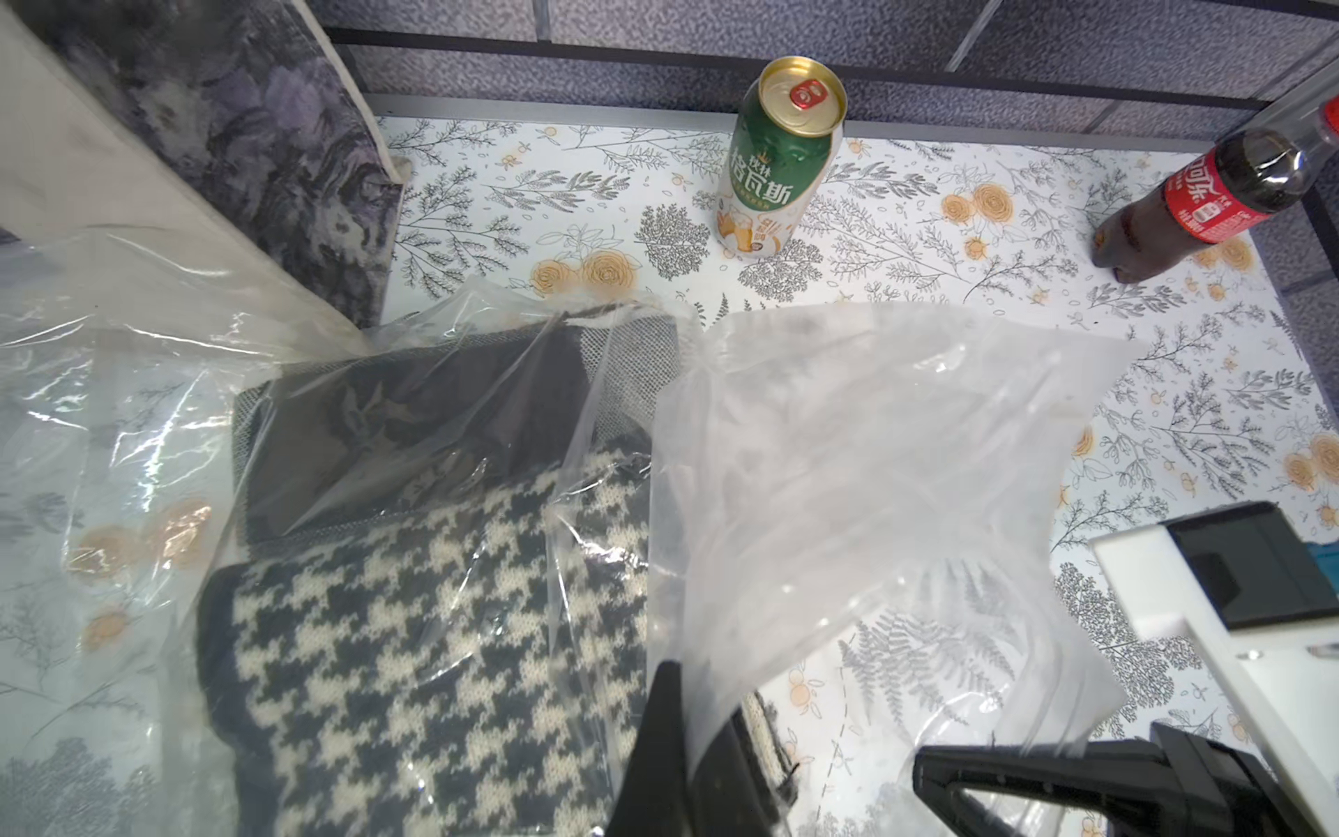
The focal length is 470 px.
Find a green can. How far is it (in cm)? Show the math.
Location: (787, 173)
Endpoints: (730, 144), (827, 173)
Apparent size = sqrt((827 - 730)^2 + (173 - 144)^2) = 101 px
True size: about 6.2 cm
Depth = focal length * true size / apparent size = 470 * 6.2 / 101 = 28.9 cm
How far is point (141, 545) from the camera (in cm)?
26.4
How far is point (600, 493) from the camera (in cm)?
23.2
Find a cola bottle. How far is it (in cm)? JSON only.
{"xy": [1218, 203], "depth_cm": 34.2}
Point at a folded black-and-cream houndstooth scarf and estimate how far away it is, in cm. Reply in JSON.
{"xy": [434, 653], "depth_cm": 19.5}
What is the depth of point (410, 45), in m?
0.356
